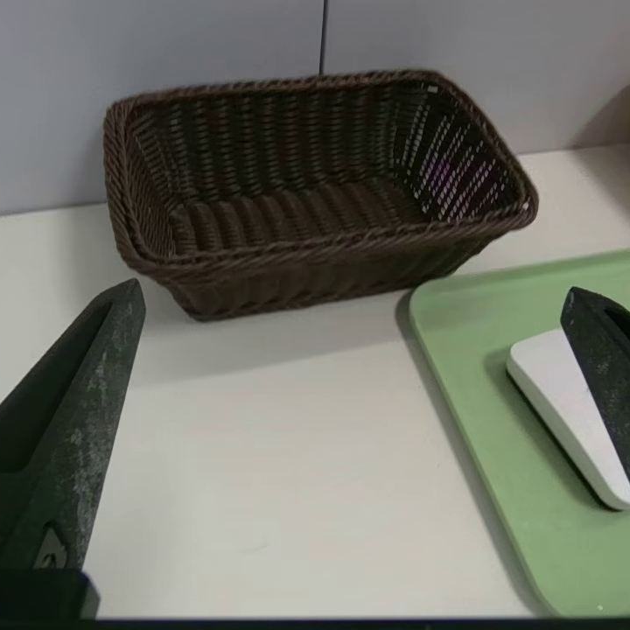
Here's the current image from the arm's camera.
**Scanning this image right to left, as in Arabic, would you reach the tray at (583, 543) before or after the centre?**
before

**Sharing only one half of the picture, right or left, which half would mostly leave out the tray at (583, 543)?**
left

